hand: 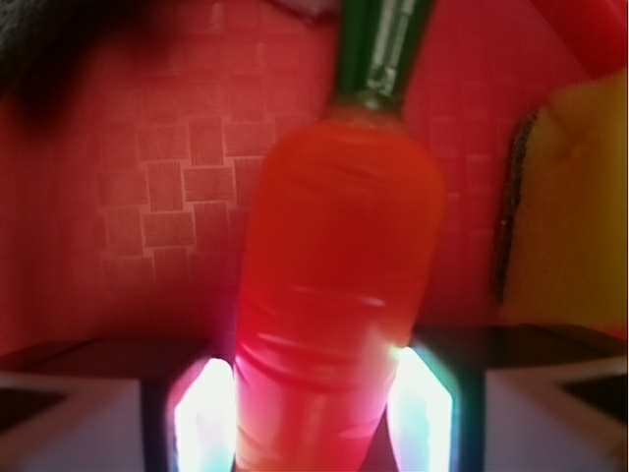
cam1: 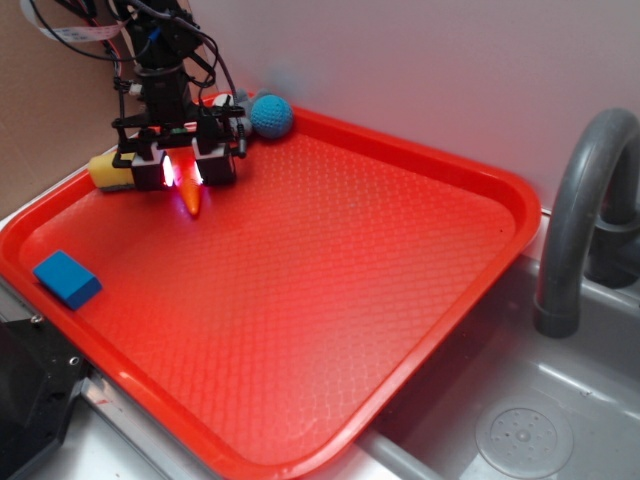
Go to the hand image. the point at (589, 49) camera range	6.6 centimetres.
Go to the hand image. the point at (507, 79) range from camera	6.8 centimetres.
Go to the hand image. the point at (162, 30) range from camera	6.5 centimetres.
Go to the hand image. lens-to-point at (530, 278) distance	6.6 centimetres.
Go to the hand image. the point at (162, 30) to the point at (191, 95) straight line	1.5 centimetres.
